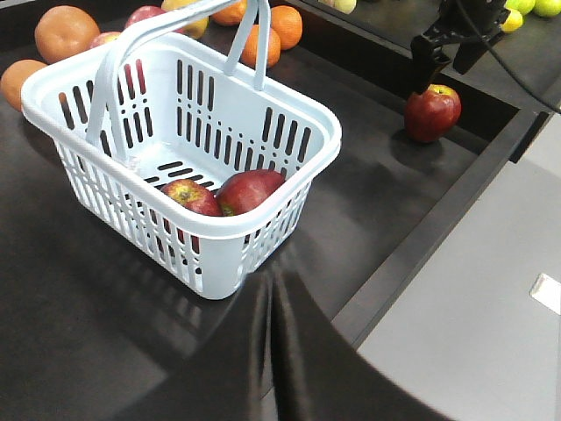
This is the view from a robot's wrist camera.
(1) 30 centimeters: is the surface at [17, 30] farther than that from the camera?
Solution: Yes
